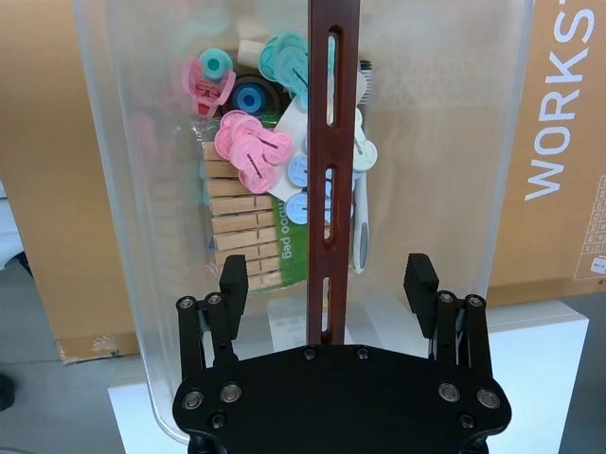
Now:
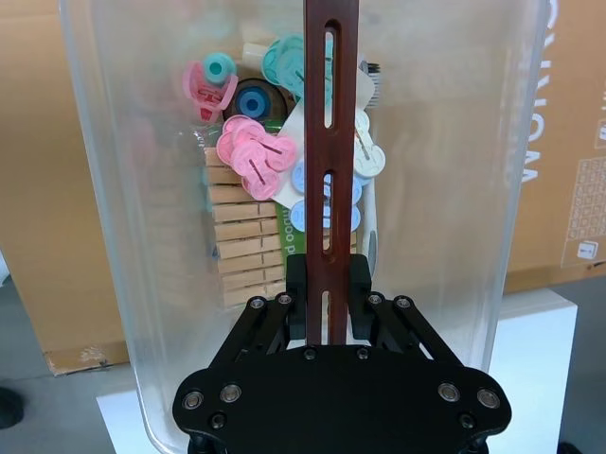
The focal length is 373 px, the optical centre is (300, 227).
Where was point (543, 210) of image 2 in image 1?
[562, 223]
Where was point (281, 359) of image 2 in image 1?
on the gripper
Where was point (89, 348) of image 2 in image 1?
[101, 338]
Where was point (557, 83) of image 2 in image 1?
[586, 98]
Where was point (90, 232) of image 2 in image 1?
[111, 220]
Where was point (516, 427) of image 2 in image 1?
[519, 436]
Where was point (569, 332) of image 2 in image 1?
[578, 345]
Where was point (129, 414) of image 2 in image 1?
[139, 406]
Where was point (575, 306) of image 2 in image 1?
[585, 320]
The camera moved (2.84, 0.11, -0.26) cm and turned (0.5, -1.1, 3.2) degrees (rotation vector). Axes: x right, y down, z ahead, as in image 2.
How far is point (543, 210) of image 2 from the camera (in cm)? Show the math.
Same point in image 1: (562, 223)
Lens distortion: small
Without the rotation = (562, 223) rotated by (-0.5, 1.1, -3.2) degrees = (572, 211)
Disparity in x = 572 - 543 = 29 px
Pixels from centre = 572 - 300 = 272 px
Depth = (focal length · move right - pixels from centre · move ahead) / disparity = (373 · 2.84 - 272 · (-0.26)) / 29 = (1059.32 - (-70.72)) / 29 = 1130.04 / 29 = 39.0 cm
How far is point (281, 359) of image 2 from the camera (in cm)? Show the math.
Same point in image 1: it moves with the camera, so can't triangulate
Depth by eye ≈ 12.1 cm
